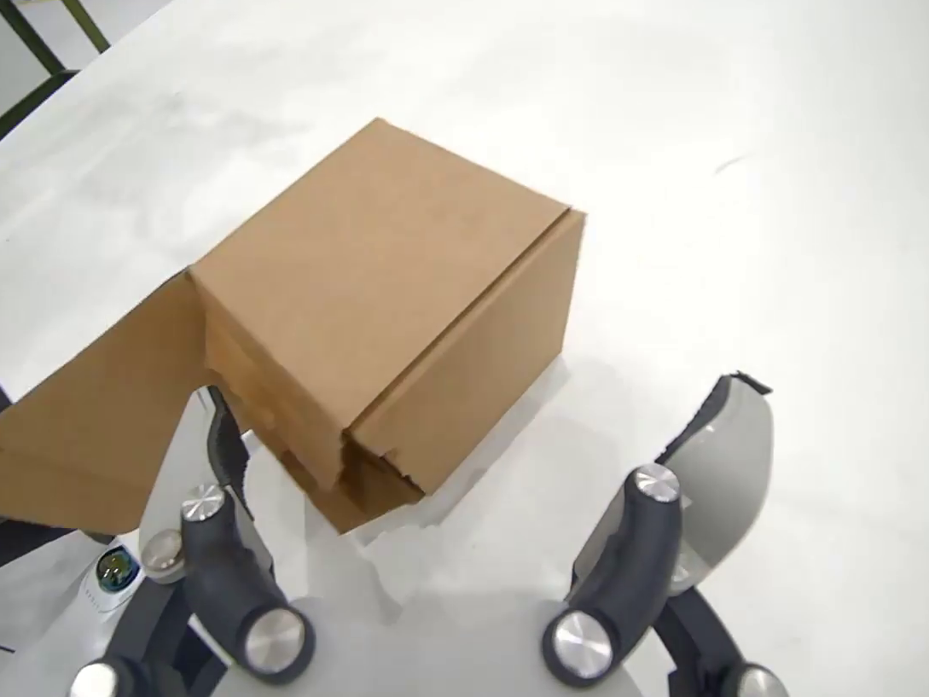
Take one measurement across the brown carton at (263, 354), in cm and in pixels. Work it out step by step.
Physical size: about 10.4 cm
Opposite edges: (193, 264), (386, 511)
Size in the image = sqrt((386 - 193)^2 + (511 - 264)^2) = 313 px
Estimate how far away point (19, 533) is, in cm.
47.7
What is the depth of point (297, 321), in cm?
10.1
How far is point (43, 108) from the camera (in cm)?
42.0
